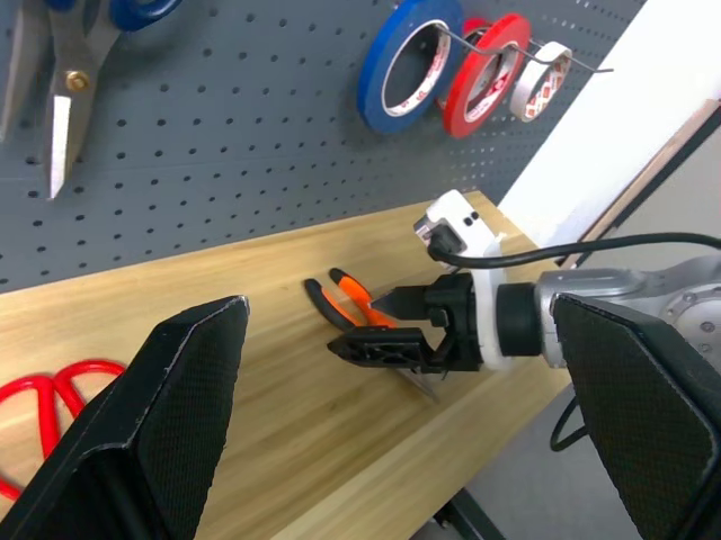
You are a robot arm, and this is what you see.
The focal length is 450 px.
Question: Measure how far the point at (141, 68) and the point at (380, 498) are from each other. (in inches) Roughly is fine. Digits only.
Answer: 13

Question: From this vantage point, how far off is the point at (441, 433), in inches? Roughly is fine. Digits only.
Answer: 15

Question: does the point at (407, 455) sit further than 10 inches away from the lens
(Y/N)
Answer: Y

